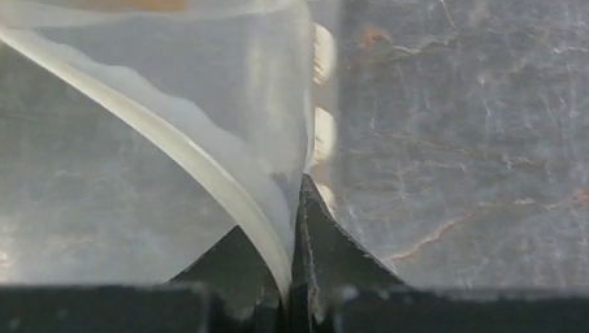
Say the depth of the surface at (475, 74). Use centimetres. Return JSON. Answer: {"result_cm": 36.6}
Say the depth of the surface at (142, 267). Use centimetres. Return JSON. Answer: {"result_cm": 34.1}
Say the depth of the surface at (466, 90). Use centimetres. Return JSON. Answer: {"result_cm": 36.6}
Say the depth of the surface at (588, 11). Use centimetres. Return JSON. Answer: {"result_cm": 37.7}
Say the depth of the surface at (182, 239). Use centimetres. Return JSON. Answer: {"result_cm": 34.3}
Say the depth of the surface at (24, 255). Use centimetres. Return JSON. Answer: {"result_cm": 33.0}
